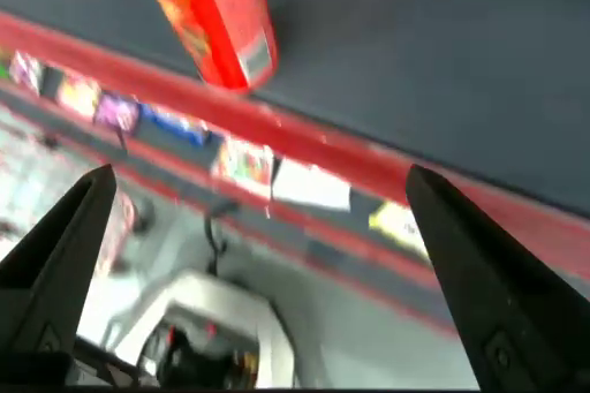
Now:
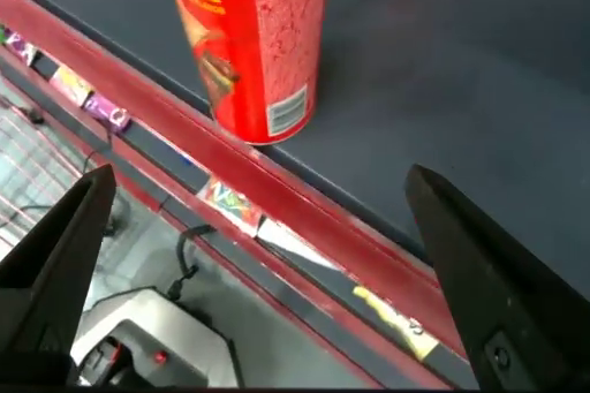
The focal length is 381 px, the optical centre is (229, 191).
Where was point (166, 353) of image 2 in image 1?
[215, 324]
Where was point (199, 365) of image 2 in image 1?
[247, 328]
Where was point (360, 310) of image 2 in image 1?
[382, 241]
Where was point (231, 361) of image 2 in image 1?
[275, 317]
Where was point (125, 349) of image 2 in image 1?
[177, 328]
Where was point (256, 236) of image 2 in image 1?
[272, 196]
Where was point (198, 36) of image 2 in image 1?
[173, 13]
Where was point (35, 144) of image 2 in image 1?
[54, 165]
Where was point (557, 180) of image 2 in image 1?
[480, 61]
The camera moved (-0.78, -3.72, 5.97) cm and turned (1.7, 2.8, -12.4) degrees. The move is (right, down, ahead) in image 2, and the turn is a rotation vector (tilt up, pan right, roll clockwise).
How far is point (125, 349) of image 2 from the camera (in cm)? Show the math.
Match in image 1: (177, 328)
Lens distortion: small
Without the rotation = (177, 328) rotated by (-1.7, -2.8, 12.4) degrees = (127, 325)
Disparity in y = 325 - 349 = -24 px
Pixels from centre = 325 - 191 = 134 px
Depth = (focal length × move down - pixels from centre × move ahead) / disparity = (381 × (-3.72) - 134 × 5.97) / (-24) = (-1417.32 - 799.98) / (-24) = -2217.3 / (-24) = 92.4 cm
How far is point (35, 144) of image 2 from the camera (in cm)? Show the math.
Match in image 1: (54, 165)
Lens distortion: small
Without the rotation = (54, 165) rotated by (-1.7, -2.8, 12.4) degrees = (40, 136)
Disparity in y = 136 - 144 = -8 px, too small to triangulate
Depth by eye ≈ 139.9 cm
